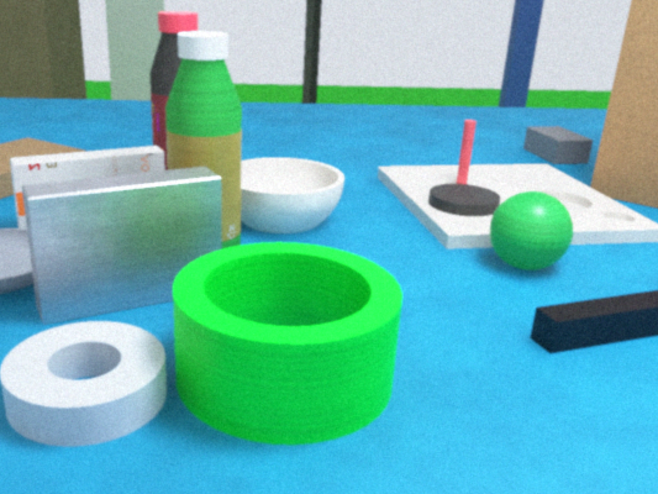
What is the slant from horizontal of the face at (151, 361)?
0°
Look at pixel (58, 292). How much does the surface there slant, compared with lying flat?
90°
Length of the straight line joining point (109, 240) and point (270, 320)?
96 millimetres
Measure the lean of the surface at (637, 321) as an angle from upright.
0°
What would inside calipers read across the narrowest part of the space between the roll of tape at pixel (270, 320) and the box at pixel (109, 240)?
42 millimetres
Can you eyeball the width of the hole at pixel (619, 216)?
23 millimetres
